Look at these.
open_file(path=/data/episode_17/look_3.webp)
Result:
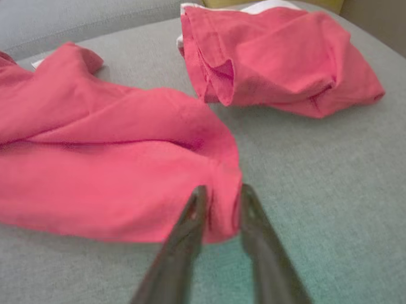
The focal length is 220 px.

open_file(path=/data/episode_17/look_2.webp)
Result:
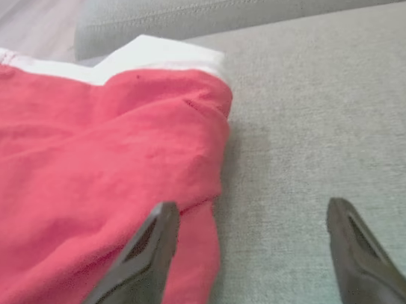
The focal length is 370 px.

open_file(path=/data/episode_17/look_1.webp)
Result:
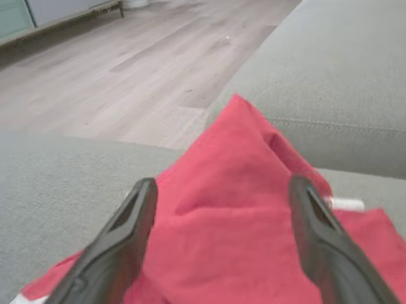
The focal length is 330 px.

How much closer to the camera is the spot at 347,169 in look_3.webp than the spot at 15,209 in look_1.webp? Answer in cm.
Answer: 15.7cm.
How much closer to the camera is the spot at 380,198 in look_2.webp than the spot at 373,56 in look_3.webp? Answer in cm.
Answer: 9.1cm.
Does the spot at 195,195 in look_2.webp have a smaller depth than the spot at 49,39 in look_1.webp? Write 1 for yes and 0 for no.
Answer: 1
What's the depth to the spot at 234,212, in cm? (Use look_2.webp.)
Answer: 16.1cm.
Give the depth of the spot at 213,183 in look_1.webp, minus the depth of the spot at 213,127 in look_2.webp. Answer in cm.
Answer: 2.9cm.
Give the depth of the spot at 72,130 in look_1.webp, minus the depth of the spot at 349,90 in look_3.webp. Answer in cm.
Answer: 111.0cm.
